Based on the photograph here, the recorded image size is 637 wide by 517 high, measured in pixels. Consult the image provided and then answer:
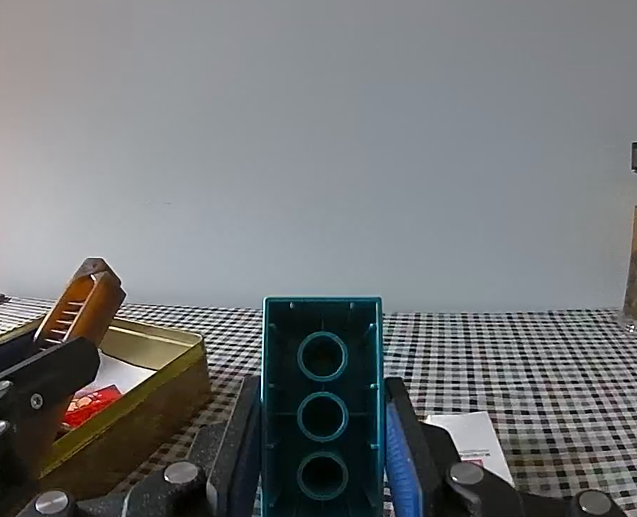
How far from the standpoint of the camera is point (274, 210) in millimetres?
474

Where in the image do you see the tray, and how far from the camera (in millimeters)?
(166, 384), 253 millimeters

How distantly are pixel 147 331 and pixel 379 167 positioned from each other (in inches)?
10.81

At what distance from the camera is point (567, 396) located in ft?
0.891

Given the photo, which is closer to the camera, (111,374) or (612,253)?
(111,374)

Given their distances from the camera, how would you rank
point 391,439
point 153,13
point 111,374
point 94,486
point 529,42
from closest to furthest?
point 391,439, point 94,486, point 111,374, point 529,42, point 153,13

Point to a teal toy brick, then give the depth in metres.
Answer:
(321,413), 0.115 metres

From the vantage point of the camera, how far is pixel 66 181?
20.38 inches

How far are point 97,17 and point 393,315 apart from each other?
52.7 cm

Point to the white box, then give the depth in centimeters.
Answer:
[469,438], 20.8 centimeters

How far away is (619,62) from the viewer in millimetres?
354

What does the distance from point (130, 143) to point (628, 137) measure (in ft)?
1.899

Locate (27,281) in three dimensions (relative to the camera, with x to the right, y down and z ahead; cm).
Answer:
(-46.0, 3.2, 57.7)

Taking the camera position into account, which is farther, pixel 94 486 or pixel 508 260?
pixel 508 260

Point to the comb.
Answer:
[87,300]

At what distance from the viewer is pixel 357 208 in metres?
0.455

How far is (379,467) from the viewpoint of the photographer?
10.4cm

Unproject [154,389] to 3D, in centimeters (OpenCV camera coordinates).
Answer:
(-10.0, 7.9, 24.3)

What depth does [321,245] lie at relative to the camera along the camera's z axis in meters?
0.473

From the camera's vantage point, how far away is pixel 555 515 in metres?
0.063

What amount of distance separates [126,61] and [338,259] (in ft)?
1.181
